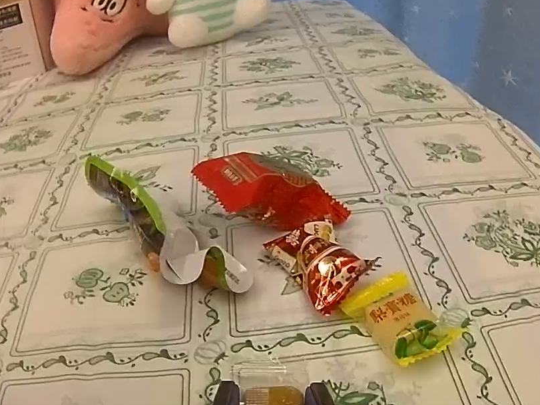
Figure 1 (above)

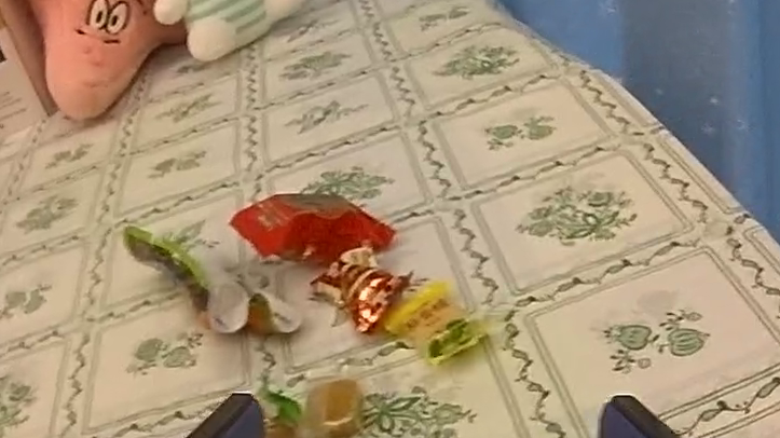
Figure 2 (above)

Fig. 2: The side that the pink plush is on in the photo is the left.
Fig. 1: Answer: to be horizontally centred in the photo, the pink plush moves right.
